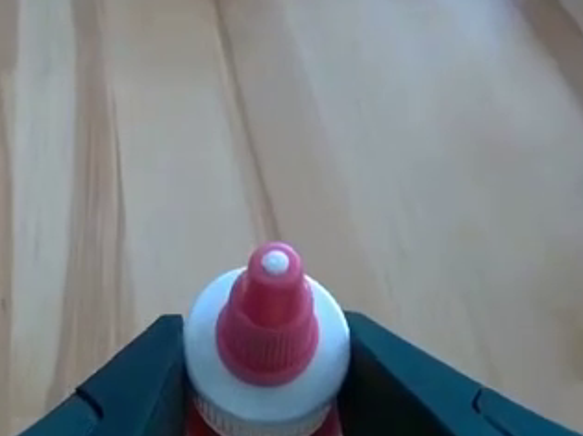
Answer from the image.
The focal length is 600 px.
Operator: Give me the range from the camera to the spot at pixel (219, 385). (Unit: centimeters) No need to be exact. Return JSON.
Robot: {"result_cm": 9}
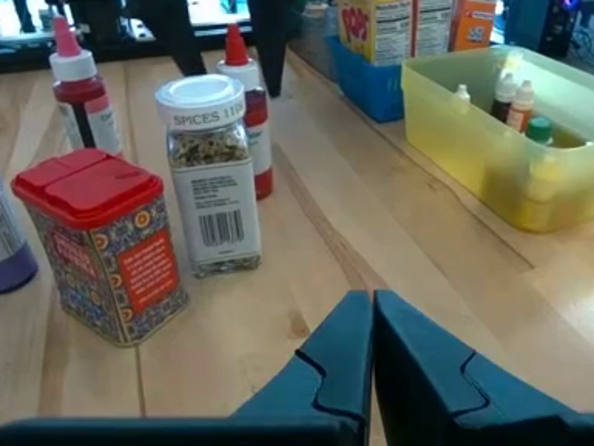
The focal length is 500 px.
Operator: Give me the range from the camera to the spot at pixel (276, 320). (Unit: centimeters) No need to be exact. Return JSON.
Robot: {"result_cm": 27}
